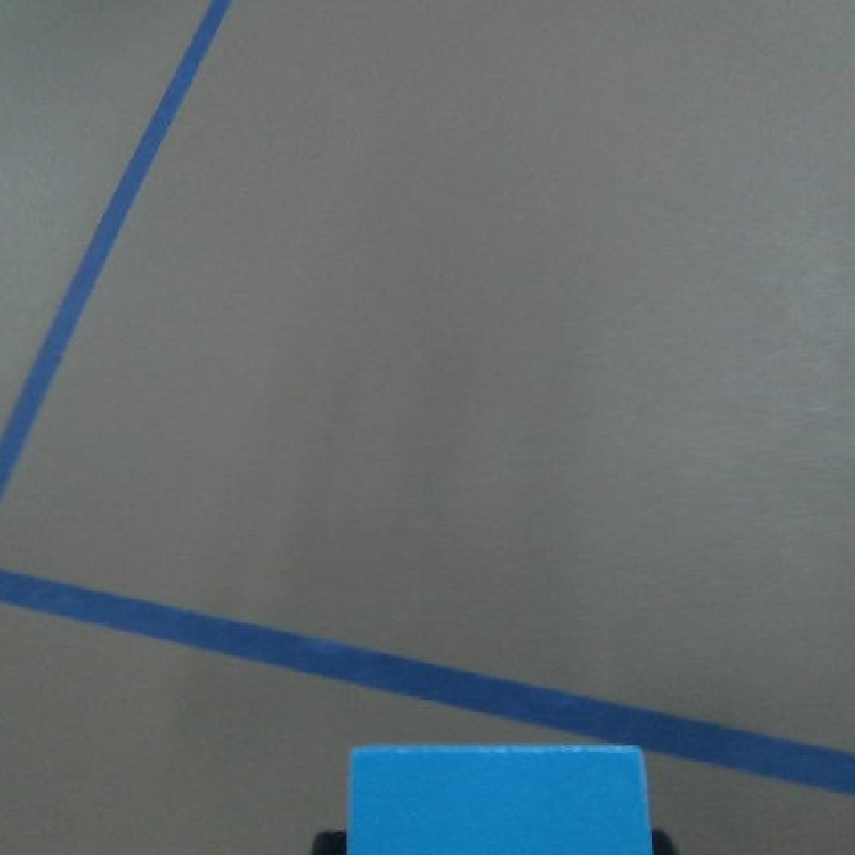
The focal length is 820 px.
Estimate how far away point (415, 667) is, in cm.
22.9
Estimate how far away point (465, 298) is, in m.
0.29
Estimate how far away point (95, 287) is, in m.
0.32
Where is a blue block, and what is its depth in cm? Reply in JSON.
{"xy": [424, 800], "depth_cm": 14.0}
